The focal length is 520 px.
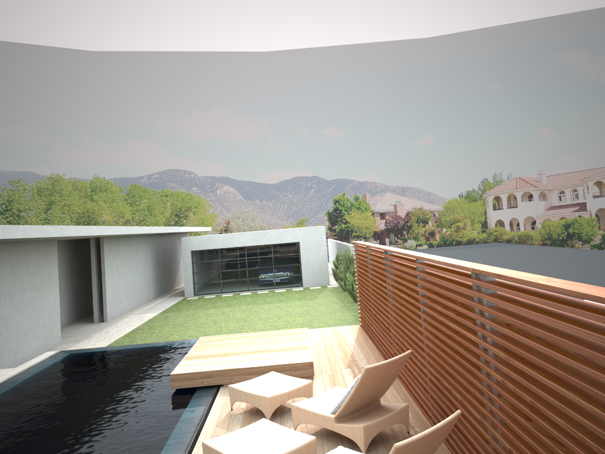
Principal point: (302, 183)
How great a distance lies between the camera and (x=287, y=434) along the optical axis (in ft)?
15.5

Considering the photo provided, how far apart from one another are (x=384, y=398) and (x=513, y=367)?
3335mm

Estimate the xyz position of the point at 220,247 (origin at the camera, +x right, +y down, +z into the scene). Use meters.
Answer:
(-3.85, 3.02, 24.56)

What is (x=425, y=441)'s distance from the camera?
3249 millimetres

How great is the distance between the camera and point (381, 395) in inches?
212

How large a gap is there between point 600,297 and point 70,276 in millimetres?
19621

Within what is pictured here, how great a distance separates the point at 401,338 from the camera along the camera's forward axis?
6627 millimetres

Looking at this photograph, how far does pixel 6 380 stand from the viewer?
867 centimetres

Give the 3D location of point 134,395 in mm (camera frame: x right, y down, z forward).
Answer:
(-2335, 2952, 7253)

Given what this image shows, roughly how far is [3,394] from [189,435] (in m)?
3.98

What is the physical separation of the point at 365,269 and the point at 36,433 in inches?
217

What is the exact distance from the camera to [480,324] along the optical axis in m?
3.80

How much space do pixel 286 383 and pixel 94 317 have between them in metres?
14.2

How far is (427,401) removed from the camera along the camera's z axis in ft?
18.1

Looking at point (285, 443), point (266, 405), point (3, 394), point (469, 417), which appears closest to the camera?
point (469, 417)

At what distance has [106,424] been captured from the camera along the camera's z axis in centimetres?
620

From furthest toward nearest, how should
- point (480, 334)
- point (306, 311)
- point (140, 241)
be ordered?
point (140, 241), point (306, 311), point (480, 334)

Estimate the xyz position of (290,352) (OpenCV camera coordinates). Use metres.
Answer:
(-0.18, 2.59, 8.00)

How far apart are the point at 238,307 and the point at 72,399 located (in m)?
12.4

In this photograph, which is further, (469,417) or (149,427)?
(149,427)

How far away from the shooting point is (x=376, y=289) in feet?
27.2

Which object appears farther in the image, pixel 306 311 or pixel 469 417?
pixel 306 311

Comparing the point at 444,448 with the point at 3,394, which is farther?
the point at 3,394
